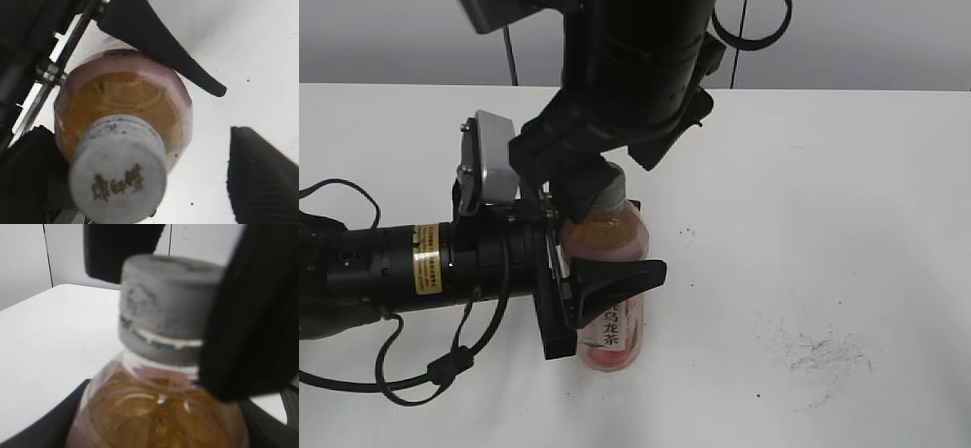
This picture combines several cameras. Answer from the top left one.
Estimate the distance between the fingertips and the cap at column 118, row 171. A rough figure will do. It's 0.02 m.
